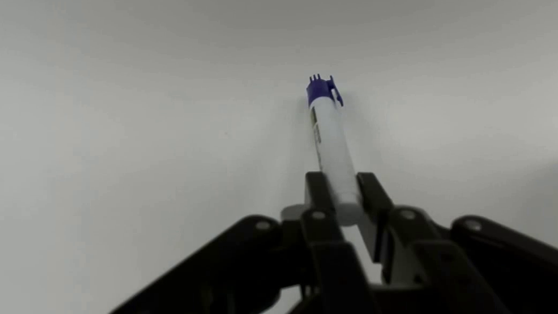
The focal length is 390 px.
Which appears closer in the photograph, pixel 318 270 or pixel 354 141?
pixel 318 270

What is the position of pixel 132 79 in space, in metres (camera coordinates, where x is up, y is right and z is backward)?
(0.057, -0.108, -0.286)

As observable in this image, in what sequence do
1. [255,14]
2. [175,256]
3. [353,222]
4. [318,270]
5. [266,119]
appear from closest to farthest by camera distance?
[318,270] → [353,222] → [175,256] → [266,119] → [255,14]

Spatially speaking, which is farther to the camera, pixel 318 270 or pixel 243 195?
pixel 243 195

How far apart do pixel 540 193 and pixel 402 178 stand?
0.083 metres

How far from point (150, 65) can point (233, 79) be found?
64 mm

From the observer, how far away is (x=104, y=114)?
28.0cm

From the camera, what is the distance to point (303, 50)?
0.927 ft

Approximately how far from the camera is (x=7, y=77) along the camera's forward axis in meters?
0.295

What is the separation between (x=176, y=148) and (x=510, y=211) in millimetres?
218

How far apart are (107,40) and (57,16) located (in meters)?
0.050

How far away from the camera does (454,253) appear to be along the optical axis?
101 mm

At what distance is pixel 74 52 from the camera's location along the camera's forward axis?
0.296m

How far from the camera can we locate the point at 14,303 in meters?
0.250

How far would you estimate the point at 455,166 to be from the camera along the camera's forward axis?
25.4 cm

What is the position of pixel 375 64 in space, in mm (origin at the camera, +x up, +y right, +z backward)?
(65, 67, -276)

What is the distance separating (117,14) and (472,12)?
0.864 ft

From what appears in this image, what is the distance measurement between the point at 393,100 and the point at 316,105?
0.078 meters

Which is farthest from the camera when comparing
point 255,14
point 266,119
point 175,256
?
point 255,14

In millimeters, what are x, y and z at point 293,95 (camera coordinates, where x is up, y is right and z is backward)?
(43, 10, -274)

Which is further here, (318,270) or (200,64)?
(200,64)

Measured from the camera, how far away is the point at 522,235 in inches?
4.65

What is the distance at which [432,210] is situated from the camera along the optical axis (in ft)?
0.811
